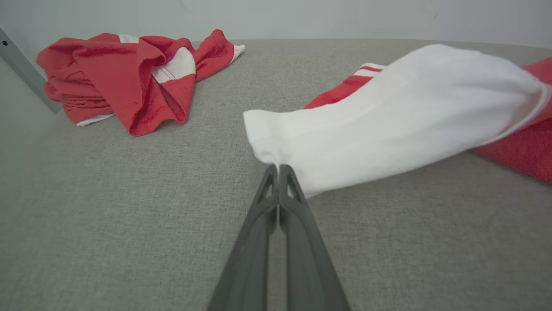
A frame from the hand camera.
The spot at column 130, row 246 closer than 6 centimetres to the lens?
No.

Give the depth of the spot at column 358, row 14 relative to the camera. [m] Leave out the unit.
0.450

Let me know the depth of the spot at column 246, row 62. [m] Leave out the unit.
0.266

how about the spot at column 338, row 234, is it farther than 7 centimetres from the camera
Yes.

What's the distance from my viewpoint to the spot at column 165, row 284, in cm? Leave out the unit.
11.7

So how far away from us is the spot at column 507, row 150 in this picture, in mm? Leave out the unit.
138

